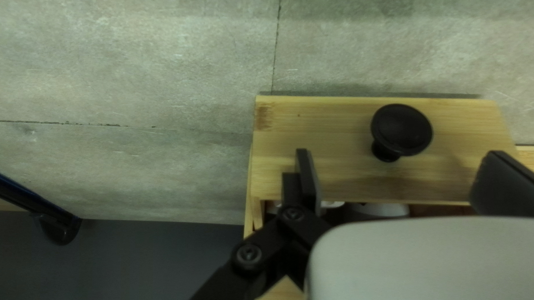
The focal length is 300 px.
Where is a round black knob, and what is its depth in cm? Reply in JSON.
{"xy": [402, 130], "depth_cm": 16.2}
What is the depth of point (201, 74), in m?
0.191
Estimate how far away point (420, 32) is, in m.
0.158
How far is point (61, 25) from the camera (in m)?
0.160
